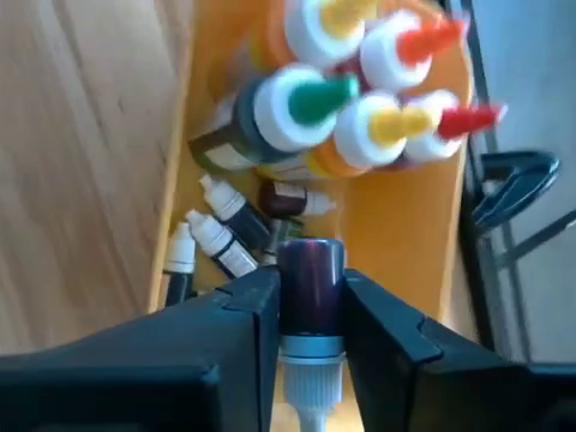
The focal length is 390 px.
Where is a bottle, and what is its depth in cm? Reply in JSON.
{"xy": [225, 250], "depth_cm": 21.5}
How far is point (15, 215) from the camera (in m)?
0.18
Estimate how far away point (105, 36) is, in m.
0.19
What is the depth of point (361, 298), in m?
0.08
